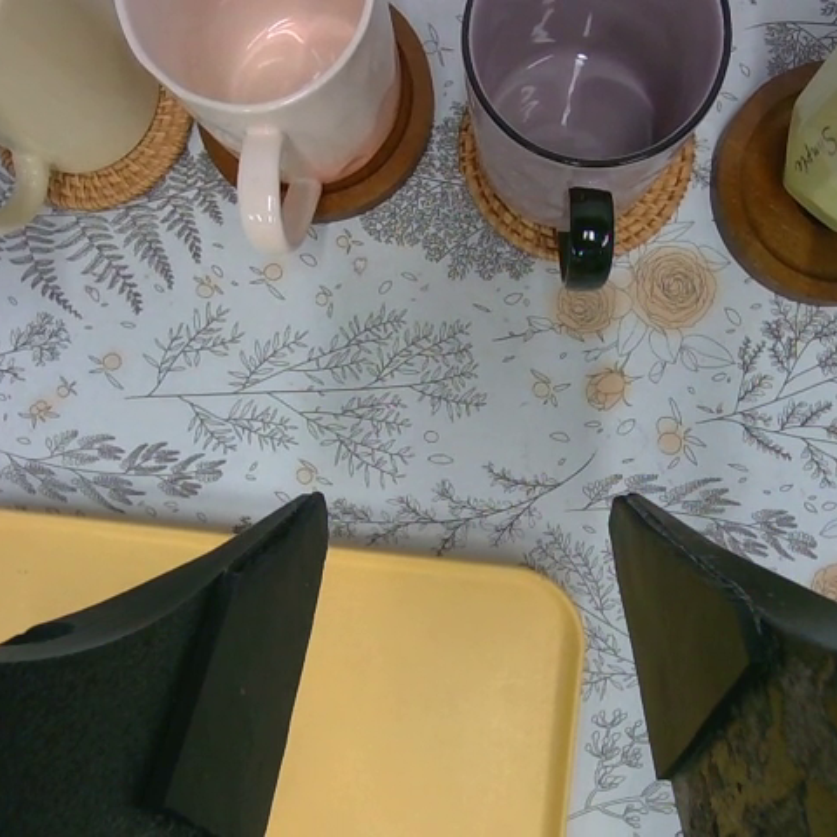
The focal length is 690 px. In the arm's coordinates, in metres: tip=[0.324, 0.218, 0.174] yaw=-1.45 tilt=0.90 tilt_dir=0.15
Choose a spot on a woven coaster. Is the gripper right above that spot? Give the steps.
Woven coaster: at (129, 178)
Where the gripper would land: (488, 477)
Error right in the image ≈ -0.165 m
Error up in the image ≈ 0.139 m
Image right, in the arm's axes = (cos(yaw), sin(yaw)) = (cos(-1.45), sin(-1.45)) = (0.121, -0.993)
Image up, in the arm's axes = (-sin(yaw), cos(yaw)) = (0.993, 0.121)
Move = error right × image right + error up × image up = -0.165 × (0.121, -0.993) + 0.139 × (0.993, 0.121) = (0.118, 0.181) m
Target = tip + move = (0.324, 0.218) + (0.118, 0.181) = (0.442, 0.399) m
Distance to move = √(0.118² + 0.181²) = 0.216 m
Lined up (within 0.02 m)? 0.216 ≥ 0.02, so no
